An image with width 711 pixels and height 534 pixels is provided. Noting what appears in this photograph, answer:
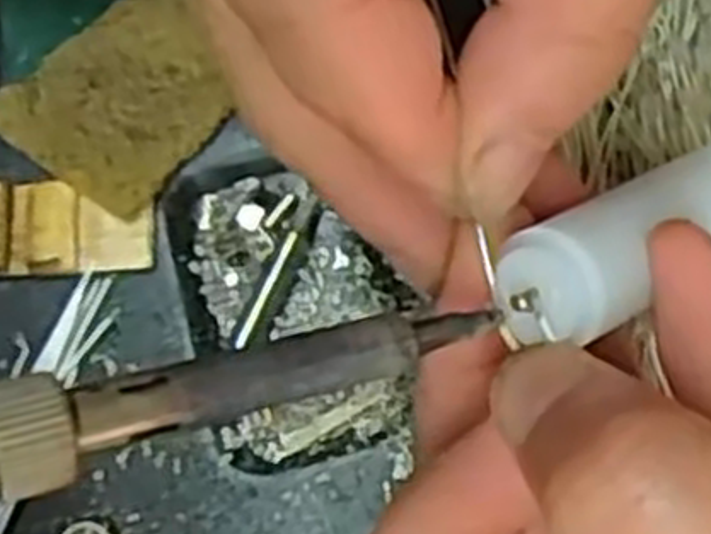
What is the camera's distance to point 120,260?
25.6 cm

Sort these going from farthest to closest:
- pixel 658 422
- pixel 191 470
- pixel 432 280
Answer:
pixel 191 470
pixel 432 280
pixel 658 422

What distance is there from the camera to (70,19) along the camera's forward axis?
0.280m

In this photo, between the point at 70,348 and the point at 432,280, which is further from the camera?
the point at 70,348

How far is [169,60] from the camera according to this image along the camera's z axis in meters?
0.261

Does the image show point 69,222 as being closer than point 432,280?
No

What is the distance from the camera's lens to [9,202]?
0.258 meters

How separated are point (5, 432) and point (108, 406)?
0.011m

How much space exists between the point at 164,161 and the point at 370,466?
0.232ft

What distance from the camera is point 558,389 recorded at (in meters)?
0.159

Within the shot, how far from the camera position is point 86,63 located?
265 millimetres

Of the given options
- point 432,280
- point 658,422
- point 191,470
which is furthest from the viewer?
point 191,470

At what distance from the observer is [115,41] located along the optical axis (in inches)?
10.54

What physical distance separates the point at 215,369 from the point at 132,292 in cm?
10.9

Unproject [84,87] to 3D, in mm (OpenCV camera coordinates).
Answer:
(-53, -36, 262)

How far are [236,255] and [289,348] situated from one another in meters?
0.106

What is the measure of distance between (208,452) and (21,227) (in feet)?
0.188

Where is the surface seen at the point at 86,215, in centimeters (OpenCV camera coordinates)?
(-5.2, -1.0, 25.8)

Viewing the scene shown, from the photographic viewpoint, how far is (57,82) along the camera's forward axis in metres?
0.263

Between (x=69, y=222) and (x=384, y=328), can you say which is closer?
(x=384, y=328)

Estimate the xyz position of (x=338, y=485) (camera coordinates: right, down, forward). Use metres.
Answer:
(-0.003, 0.041, 0.247)

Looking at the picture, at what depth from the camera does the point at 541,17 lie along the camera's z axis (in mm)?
152
